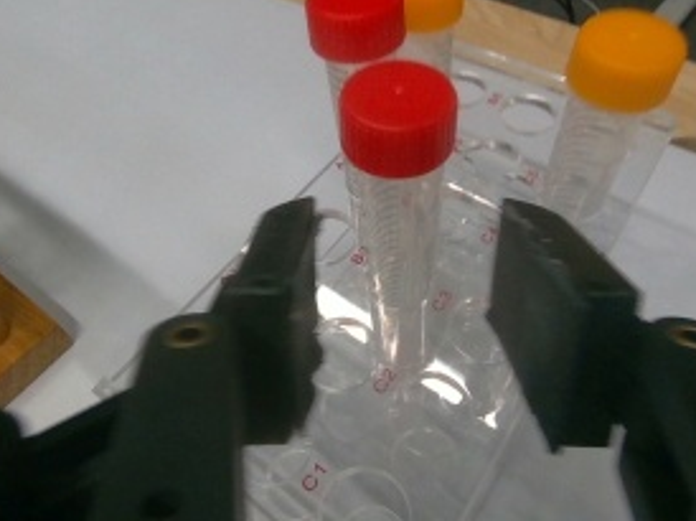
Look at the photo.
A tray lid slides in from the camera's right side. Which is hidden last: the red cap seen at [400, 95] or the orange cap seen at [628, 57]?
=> The red cap
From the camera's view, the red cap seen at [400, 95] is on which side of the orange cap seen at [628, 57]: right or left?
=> Left
